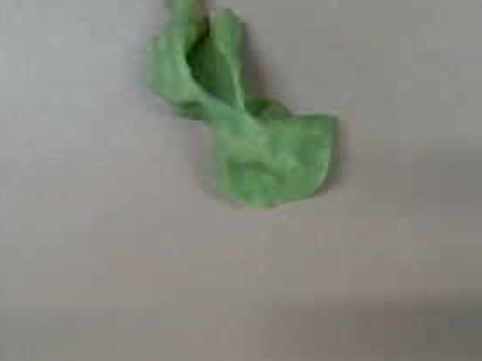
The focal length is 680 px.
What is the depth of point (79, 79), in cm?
35.9
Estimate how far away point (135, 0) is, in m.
0.350
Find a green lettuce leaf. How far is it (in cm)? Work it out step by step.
Position in the image: (273, 152)
Endpoints: (166, 26), (310, 194)
Apparent size = √((310 − 166)² + (194 − 26)²) = 221 px
Actual size ≈ 10.8 cm
Distance = focal length × actual size / apparent size = 680 × 10.8 / 221 = 33.2 cm
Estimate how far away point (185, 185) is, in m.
0.367
